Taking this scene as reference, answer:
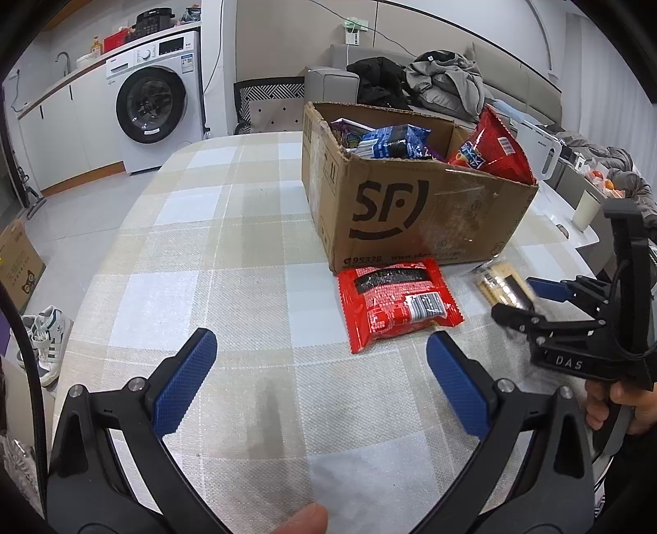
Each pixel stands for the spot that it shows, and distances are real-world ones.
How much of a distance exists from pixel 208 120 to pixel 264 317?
2039 mm

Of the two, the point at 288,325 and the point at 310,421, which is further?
the point at 288,325

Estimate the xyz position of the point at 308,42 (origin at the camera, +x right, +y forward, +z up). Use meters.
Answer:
(-0.133, 1.836, 2.117)

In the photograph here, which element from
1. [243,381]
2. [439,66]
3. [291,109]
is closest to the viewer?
[243,381]

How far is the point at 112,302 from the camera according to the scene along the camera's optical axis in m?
0.18

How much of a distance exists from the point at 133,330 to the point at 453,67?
2.61m

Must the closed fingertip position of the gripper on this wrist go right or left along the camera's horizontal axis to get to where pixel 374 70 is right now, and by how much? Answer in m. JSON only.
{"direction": "right", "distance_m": 0.364}

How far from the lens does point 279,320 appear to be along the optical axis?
17.9 centimetres

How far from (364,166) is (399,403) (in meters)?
0.15

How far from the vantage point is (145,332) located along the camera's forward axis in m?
0.16

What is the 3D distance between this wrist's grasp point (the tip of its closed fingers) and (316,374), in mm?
44

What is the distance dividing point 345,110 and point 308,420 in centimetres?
30.2

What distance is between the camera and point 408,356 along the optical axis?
15.9cm

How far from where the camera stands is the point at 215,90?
150.6 cm

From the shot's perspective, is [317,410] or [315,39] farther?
[315,39]

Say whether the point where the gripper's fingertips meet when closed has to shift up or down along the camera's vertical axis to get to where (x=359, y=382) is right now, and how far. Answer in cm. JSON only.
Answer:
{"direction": "down", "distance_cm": 4.3}

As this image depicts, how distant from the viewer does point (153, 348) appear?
0.15 m

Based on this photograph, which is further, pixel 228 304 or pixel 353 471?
pixel 228 304

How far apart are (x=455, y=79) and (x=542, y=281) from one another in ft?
7.63

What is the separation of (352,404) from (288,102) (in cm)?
260.5

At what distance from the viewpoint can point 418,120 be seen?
0.28m

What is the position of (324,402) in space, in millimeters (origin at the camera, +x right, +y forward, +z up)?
(1, 138, -87)

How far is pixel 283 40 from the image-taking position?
1.77 meters

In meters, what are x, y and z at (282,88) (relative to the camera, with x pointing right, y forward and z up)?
(-0.380, 2.032, 1.628)

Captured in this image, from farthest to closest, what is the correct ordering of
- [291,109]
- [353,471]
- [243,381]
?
[291,109]
[243,381]
[353,471]

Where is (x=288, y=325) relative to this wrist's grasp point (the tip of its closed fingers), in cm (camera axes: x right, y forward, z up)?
(-2.4, 4.6, -1.3)

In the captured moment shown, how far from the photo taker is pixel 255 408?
0.13 metres
